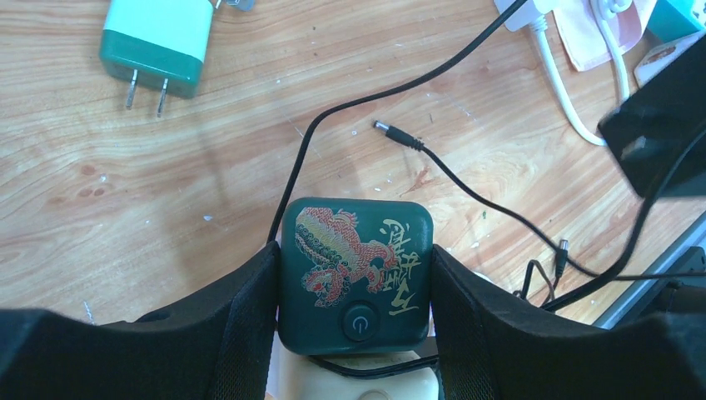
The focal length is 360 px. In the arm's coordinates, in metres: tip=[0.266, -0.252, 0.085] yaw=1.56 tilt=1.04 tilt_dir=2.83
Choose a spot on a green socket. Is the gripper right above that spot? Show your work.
Green socket: pixel (333, 229)
Where the gripper would land: (357, 248)
Offset right in the picture ≈ -0.019 m
Offset up in the picture ≈ 0.007 m
Picture right, in the arm's axes = (cos(yaw), sin(yaw)) = (cos(1.56), sin(1.56)) = (0.011, 1.000)
Picture up, in the arm's axes = (-sin(yaw), cos(yaw)) = (-1.000, 0.011)
Move = offset right * picture right + offset up * picture up = -0.019 * (0.011, 1.000) + 0.007 * (-1.000, 0.011) = (-0.007, -0.019) m
New position = tip + move = (0.266, -0.252) + (-0.007, -0.019) = (0.259, -0.271) m
Distance to move = sqrt((-0.007)^2 + (-0.019)^2) = 0.02025 m
Lined up (within 0.02 m)? 0.02025 >= 0.02, so no
